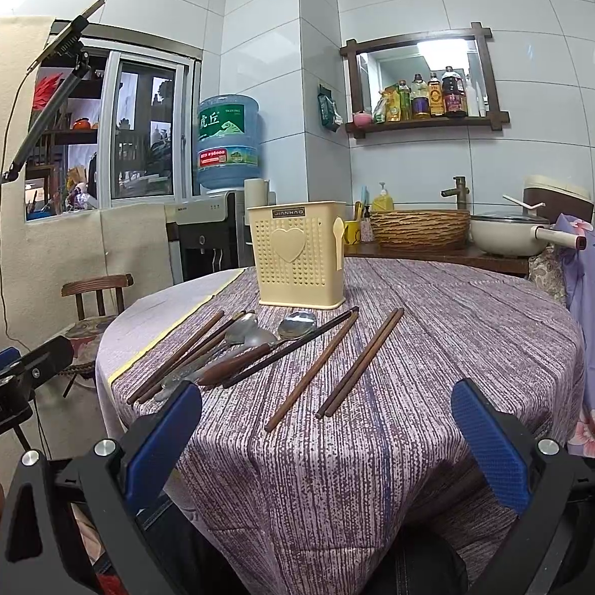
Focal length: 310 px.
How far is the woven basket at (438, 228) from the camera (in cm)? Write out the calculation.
True size ≈ 12.0 cm
Edges: (420, 210), (420, 246)
Size in the image = 246 − 210 = 36 px
Depth = focal length × true size ÷ size in the image = 310 × 12.0 ÷ 36 = 103.3 cm
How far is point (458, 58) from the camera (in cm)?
105.0
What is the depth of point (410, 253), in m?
0.999
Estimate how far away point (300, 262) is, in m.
0.453
